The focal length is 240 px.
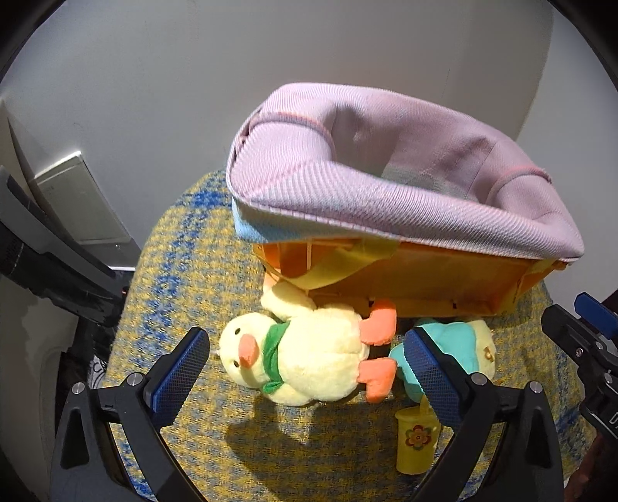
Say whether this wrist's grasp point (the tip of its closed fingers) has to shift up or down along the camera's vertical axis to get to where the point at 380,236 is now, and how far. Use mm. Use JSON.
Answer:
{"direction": "up", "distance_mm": 45}

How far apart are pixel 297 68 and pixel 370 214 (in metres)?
0.32

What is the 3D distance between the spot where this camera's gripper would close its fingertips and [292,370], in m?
0.04

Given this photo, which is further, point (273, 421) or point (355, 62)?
point (355, 62)

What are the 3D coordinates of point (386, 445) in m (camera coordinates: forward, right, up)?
(0.146, 0.068, -0.154)

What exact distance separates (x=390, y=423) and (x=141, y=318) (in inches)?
10.37

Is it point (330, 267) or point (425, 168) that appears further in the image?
point (425, 168)

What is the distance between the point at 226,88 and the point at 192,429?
434 millimetres

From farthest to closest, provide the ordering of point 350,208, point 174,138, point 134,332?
point 174,138 > point 134,332 > point 350,208

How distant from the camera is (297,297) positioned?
18.3cm

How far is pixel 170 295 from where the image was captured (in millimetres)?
225

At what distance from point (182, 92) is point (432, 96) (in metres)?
0.39

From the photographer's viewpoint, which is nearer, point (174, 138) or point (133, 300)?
point (133, 300)

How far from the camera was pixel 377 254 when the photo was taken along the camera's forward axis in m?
0.12

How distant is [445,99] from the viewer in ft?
0.88

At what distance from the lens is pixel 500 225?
92 mm

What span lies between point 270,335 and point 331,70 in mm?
362

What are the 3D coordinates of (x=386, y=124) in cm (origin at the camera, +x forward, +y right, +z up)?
(20.0, 8.1, 13.5)

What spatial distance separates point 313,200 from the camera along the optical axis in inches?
3.86

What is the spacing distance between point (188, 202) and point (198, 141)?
0.14 m

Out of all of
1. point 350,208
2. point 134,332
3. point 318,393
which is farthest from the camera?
point 134,332

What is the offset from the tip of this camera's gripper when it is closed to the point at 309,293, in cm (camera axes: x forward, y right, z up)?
(5.6, 0.3, 0.8)

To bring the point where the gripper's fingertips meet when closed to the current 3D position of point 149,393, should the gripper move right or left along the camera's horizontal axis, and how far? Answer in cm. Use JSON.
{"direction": "left", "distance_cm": 5.0}

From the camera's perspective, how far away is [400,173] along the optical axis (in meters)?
0.24

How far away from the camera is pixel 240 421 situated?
0.16m

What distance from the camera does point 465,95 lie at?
25.6 centimetres

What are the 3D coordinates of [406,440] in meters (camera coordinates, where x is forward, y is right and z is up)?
(0.132, 0.078, -0.139)
